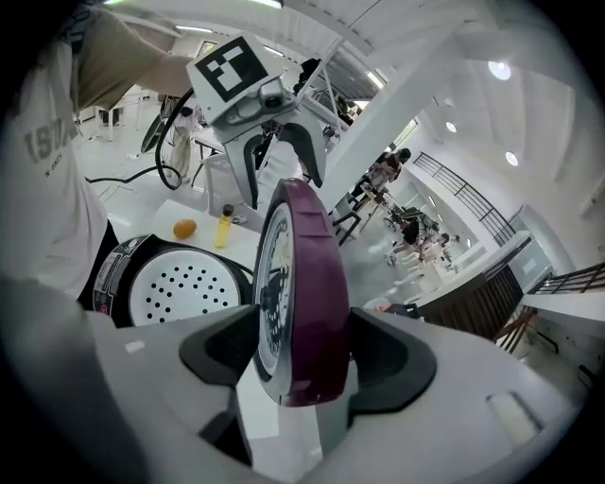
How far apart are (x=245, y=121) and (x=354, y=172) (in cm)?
105.8

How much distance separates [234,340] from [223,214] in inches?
17.45

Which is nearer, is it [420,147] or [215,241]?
[215,241]

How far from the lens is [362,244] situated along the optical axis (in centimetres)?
252.8

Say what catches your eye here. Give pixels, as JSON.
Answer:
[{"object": "railed gallery", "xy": [455, 184]}]

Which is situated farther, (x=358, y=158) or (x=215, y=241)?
(x=358, y=158)

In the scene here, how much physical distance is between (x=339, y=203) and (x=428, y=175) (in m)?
5.984

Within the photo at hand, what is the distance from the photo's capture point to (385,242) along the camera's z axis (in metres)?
3.294

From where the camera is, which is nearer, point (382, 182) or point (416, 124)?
point (382, 182)

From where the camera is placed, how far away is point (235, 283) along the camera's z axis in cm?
30.1

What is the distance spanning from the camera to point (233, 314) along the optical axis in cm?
7.7

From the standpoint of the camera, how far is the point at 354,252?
219.7cm

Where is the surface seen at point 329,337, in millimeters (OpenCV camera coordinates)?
(14, 60, 75)

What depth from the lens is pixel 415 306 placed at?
863mm

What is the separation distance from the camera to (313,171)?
18.0 cm

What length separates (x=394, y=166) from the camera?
6.221 feet

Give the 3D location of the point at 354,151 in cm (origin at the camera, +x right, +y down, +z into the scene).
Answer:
(34.4, -61.1, 88.6)

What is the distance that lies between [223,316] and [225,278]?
0.286m
